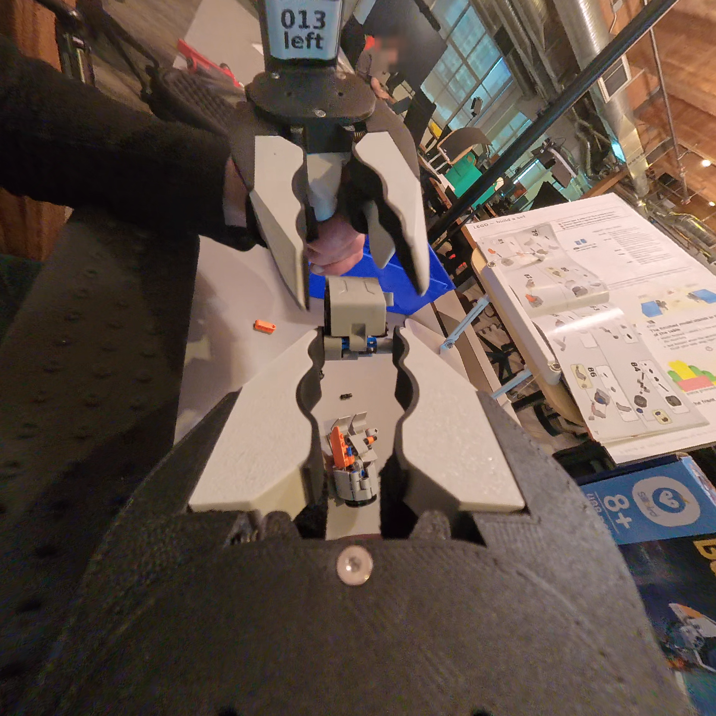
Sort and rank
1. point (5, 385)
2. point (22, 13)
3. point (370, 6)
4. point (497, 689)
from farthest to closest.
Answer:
1. point (370, 6)
2. point (22, 13)
3. point (5, 385)
4. point (497, 689)

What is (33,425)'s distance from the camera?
17.1 cm

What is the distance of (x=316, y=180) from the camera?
0.625 feet

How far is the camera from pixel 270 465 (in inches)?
2.74

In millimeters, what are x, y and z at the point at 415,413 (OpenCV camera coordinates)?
(16, 16, 85)

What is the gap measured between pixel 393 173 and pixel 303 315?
10.35 inches

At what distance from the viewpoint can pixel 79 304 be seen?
21.9 cm

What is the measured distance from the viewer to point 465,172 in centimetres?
287.4

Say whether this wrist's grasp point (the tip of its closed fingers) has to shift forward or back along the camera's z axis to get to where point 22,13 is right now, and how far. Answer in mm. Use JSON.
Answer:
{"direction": "forward", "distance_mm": 212}

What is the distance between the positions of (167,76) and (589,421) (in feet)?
2.38

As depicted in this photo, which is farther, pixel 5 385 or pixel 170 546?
pixel 5 385

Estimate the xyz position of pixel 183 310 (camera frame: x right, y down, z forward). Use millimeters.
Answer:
(-156, -42, 268)

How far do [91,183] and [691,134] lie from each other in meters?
7.45

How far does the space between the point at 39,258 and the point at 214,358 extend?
0.65 metres

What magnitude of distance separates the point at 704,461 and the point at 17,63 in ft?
5.27

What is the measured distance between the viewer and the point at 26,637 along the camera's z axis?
133 millimetres

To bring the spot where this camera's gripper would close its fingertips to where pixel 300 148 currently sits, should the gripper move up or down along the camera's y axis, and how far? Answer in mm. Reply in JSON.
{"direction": "up", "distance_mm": 97}

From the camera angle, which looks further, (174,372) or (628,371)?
(628,371)

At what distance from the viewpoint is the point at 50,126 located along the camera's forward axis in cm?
21.7

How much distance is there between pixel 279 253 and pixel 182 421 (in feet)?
0.58

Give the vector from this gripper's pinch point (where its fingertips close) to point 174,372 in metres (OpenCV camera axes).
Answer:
(-0.144, 0.026, 0.082)

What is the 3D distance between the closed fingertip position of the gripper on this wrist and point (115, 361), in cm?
18.4

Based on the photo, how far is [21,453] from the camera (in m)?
0.16

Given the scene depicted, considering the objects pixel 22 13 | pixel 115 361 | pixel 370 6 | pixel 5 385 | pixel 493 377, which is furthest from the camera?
pixel 370 6

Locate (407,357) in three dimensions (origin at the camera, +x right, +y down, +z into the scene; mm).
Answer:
(18, 0, 110)

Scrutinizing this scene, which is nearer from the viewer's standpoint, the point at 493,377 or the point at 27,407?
the point at 27,407

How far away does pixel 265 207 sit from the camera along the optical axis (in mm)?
142
